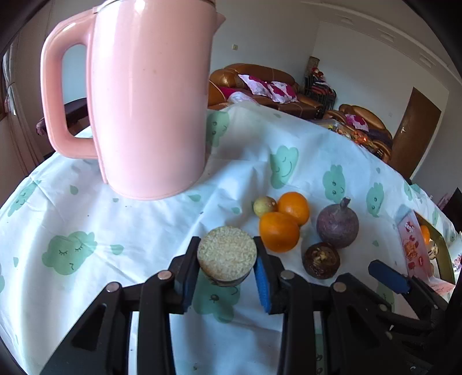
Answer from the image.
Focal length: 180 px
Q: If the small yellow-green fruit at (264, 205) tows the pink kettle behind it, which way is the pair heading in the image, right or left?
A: Right.
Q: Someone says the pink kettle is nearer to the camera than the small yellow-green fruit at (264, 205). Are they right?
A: Yes.
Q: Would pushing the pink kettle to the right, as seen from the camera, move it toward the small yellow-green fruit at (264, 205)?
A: Yes.
